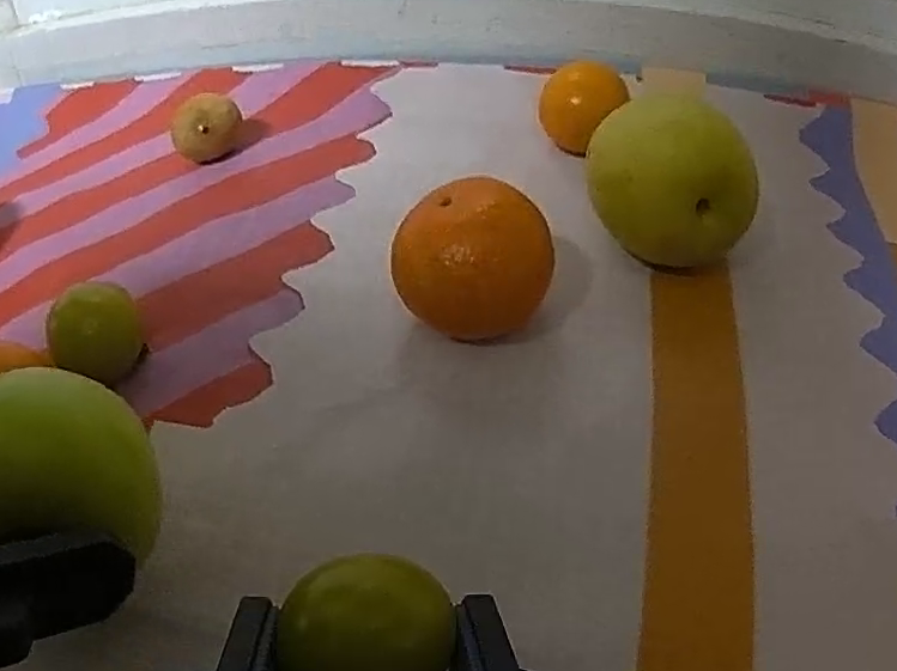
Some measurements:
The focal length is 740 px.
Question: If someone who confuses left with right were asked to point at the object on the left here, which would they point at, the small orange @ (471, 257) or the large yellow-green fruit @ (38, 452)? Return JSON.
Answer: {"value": "the small orange"}

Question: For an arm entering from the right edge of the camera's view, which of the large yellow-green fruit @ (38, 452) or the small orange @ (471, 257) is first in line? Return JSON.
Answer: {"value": "the small orange"}

